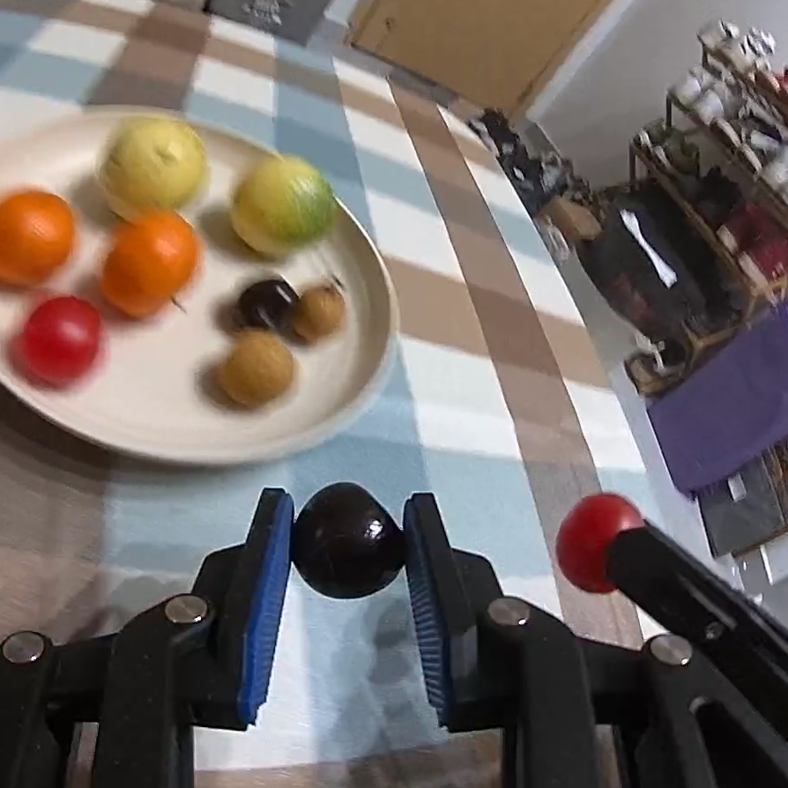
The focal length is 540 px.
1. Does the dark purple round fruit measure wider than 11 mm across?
yes
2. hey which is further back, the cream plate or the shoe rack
The shoe rack is more distant.
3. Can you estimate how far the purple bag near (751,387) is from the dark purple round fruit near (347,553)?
1349 mm
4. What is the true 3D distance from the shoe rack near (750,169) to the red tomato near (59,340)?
1539 mm
